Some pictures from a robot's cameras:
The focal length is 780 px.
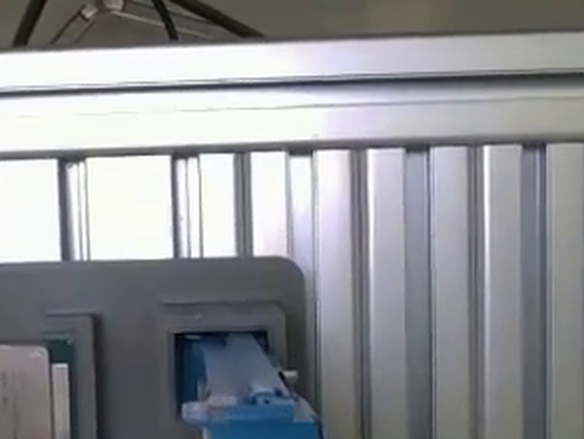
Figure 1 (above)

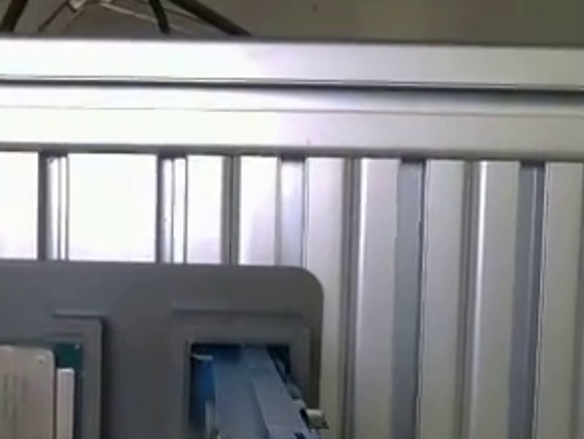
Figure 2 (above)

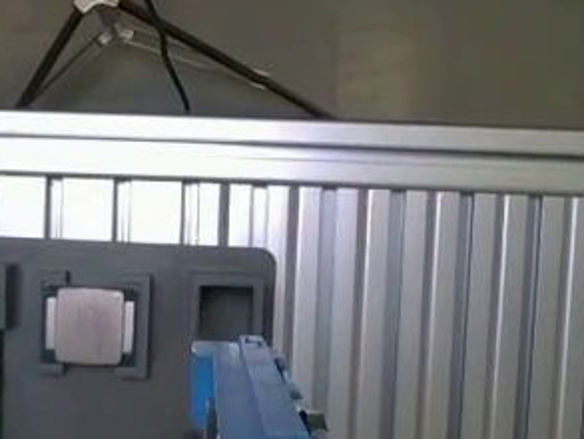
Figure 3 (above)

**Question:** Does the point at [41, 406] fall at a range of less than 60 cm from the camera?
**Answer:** Yes.

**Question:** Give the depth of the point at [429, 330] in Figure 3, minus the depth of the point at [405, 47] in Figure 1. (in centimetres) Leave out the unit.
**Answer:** 19.0

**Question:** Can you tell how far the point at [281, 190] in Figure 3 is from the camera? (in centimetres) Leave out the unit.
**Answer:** 45.6

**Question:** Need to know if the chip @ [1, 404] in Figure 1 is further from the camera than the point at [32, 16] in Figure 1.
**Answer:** No.

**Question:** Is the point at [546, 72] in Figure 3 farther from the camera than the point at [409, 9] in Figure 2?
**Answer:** Yes.

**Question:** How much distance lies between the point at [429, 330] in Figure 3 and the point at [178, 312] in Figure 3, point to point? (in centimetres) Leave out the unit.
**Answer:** 14.8

